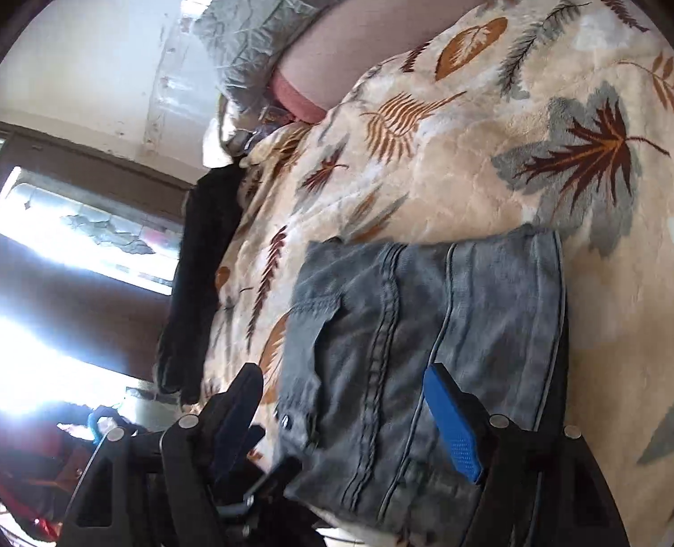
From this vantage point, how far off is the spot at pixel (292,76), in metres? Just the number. 0.512
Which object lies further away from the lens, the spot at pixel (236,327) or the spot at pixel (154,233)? spot at pixel (154,233)
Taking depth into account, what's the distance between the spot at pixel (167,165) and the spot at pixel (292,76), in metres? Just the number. 1.021
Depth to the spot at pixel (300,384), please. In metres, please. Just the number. 0.196
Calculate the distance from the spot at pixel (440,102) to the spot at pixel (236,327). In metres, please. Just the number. 0.479
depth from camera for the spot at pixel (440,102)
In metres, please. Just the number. 0.240
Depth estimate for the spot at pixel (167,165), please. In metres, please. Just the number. 1.160
